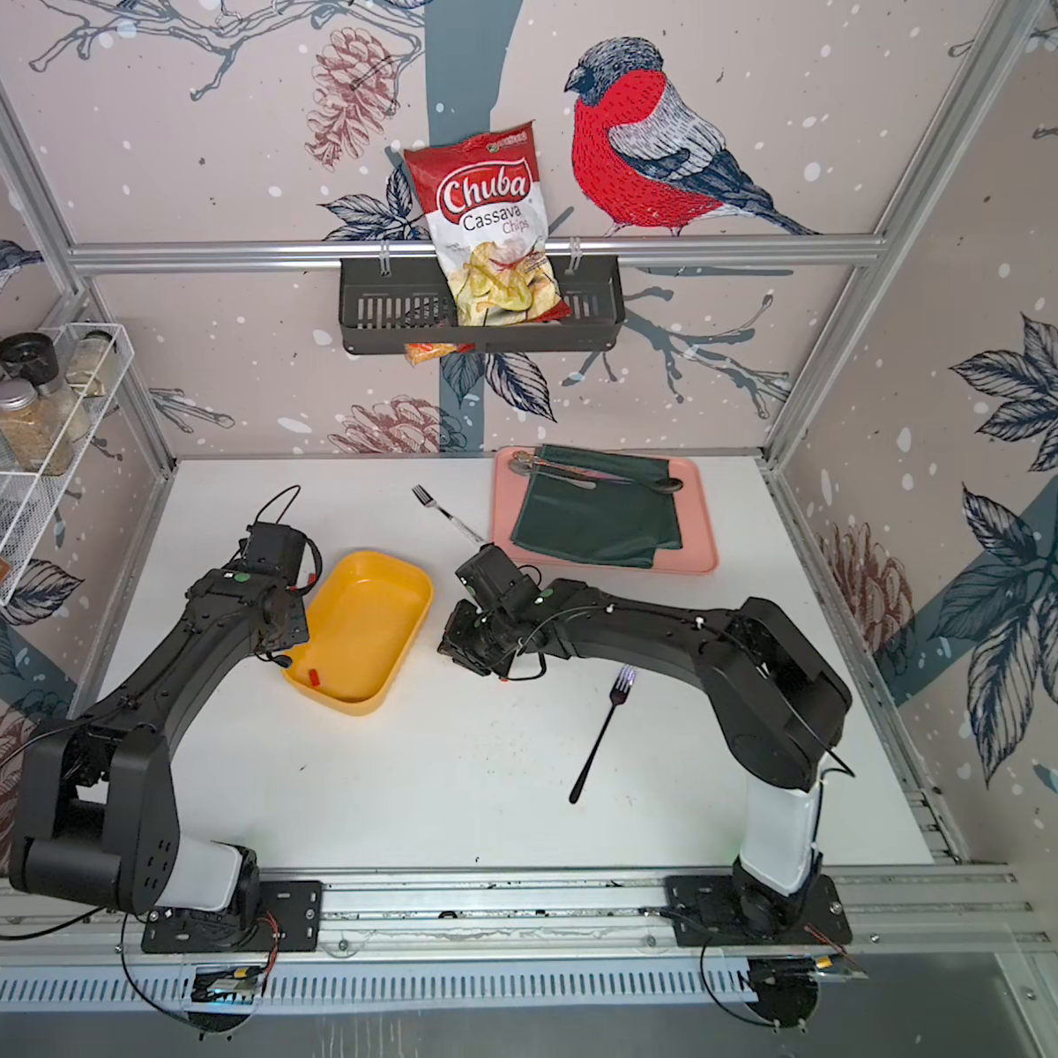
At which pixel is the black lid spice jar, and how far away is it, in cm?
(29, 356), 74.6 cm
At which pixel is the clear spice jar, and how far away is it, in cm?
(87, 367), 85.7 cm
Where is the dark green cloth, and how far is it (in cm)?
(622, 525), 112.4 cm
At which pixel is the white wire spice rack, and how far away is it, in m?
(34, 426), 0.729 m
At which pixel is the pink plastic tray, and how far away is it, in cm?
(696, 512), 113.3 cm
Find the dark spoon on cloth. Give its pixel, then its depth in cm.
(561, 471), 120.9 cm
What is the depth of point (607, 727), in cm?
89.4
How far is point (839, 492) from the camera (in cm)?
109.7
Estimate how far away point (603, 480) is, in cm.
119.4
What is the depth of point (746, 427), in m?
1.242
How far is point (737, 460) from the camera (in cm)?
123.5
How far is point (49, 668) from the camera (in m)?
0.928
